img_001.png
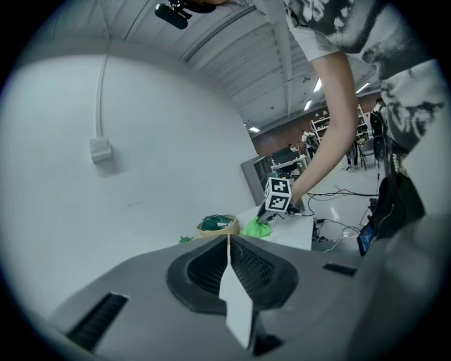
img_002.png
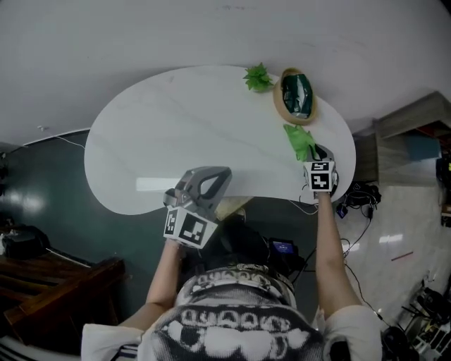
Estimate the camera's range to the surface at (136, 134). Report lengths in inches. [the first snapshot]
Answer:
16
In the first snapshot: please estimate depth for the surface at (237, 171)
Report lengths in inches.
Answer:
44
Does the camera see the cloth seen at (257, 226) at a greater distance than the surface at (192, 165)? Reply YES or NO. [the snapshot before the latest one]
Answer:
NO
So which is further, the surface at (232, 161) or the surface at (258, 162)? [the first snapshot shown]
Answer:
surface at (258, 162)
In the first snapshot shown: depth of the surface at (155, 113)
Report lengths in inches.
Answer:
20
